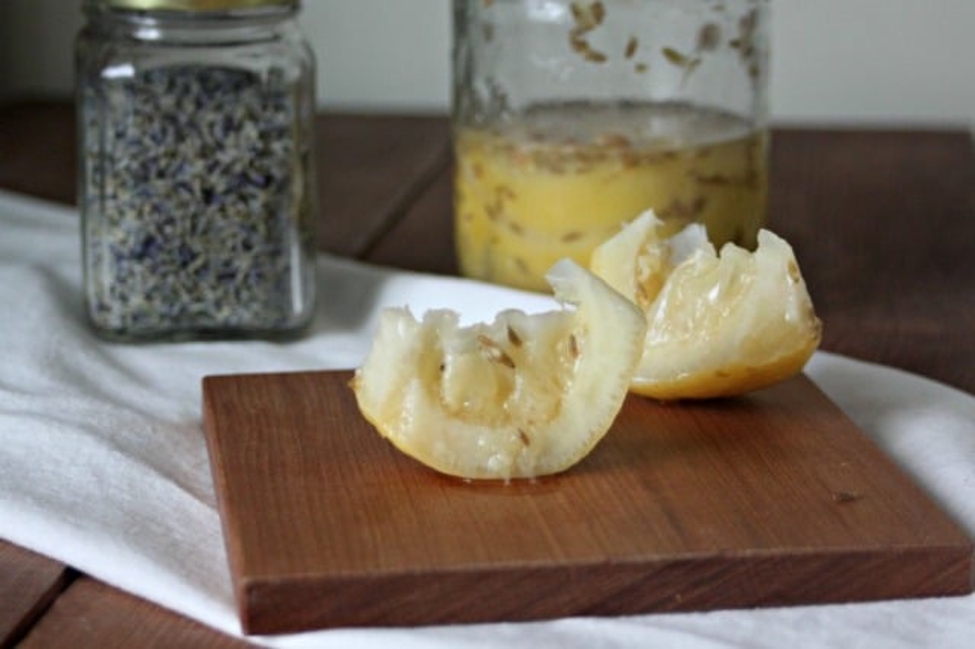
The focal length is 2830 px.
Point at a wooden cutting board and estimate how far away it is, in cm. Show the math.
Pixel: (569, 524)
Opposite edges: (221, 506), (971, 543)
Apparent size = √((971 − 221)² + (543 − 506)²) = 751 px
True size ≈ 15.4 cm
Depth = focal length × true size / apparent size = 2830 × 15.4 / 751 = 58.0 cm
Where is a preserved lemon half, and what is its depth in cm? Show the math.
Pixel: (505, 380)
Opposite edges: (364, 413), (639, 349)
Apparent size = √((639 − 364)² + (413 − 349)²) = 282 px
True size ≈ 6.0 cm
Depth = focal length × true size / apparent size = 2830 × 6.0 / 282 = 60.2 cm
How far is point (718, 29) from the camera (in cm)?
79.3
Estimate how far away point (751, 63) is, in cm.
79.7
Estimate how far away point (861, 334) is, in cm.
76.3
